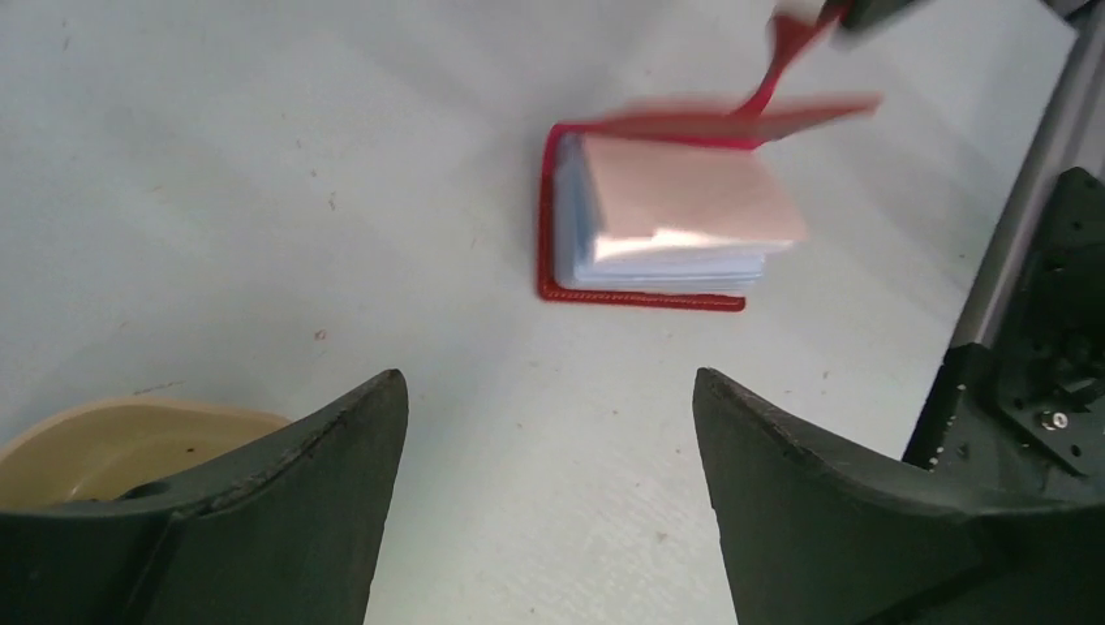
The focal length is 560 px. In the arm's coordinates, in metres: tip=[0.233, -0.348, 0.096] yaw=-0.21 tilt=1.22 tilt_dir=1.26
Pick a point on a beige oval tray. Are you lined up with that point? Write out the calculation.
Beige oval tray: pixel (116, 443)
Where the gripper would land if lowered straight down: (496, 424)
Offset right in the image: about -0.126 m
Offset up in the image: about -0.013 m
Image right, in the arm's axes = (cos(yaw), sin(yaw)) = (cos(-0.21), sin(-0.21)) = (0.978, -0.208)
Image up, in the arm's axes = (-sin(yaw), cos(yaw)) = (0.208, 0.978)
Move = offset right * image right + offset up * image up = -0.126 * (0.978, -0.208) + (-0.013) * (0.208, 0.978) = (-0.126, 0.013) m
Target = tip + move = (0.233, -0.348) + (-0.126, 0.013) = (0.107, -0.335) m
Length of the move = sqrt((-0.126)^2 + 0.013^2) = 0.127 m
Lined up (within 0.02 m)? 0.127 >= 0.02, so no
